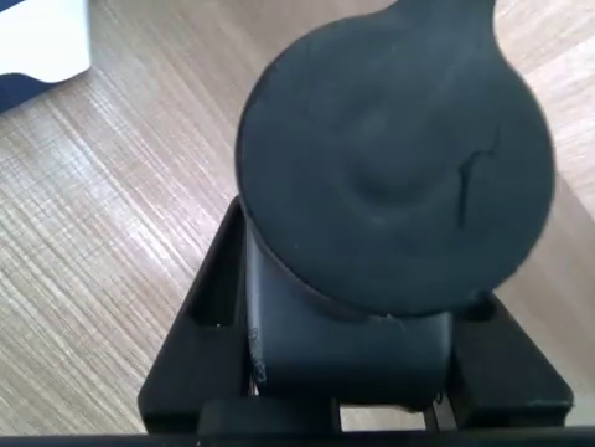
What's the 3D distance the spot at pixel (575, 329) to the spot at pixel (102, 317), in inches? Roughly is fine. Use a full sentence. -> The distance from the spot at pixel (575, 329) to the spot at pixel (102, 317) is 15 inches.
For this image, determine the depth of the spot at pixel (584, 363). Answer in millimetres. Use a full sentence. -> In camera coordinates, the spot at pixel (584, 363) has a depth of 351 millimetres.
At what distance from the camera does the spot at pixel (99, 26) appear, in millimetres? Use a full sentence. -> From the viewpoint of this photo, the spot at pixel (99, 26) is 222 millimetres away.
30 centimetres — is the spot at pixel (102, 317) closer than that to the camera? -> yes
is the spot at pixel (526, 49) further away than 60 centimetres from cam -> no
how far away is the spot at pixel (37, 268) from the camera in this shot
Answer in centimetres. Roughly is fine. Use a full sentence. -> In camera coordinates, the spot at pixel (37, 268) has a depth of 18 centimetres.
